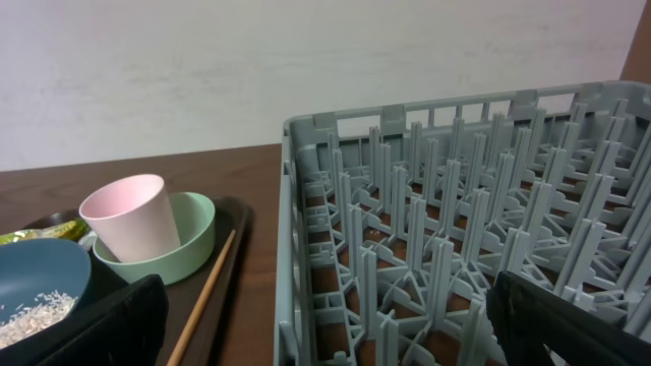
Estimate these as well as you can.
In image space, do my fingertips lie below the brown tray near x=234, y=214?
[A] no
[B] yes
[B] yes
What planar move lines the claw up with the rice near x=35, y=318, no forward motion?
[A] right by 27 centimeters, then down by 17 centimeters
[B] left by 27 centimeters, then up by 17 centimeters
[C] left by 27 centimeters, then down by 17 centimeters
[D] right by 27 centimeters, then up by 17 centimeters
[C] left by 27 centimeters, then down by 17 centimeters
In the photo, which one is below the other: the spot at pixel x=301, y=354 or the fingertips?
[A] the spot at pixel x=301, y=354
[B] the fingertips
[A] the spot at pixel x=301, y=354
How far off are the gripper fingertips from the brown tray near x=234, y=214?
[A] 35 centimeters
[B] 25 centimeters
[A] 35 centimeters
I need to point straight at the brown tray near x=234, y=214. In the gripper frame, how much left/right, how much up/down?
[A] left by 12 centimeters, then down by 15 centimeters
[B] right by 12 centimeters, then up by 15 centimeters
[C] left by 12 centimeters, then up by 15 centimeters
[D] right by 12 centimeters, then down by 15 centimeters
[A] left by 12 centimeters, then down by 15 centimeters
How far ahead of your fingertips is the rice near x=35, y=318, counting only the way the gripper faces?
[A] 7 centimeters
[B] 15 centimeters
[B] 15 centimeters
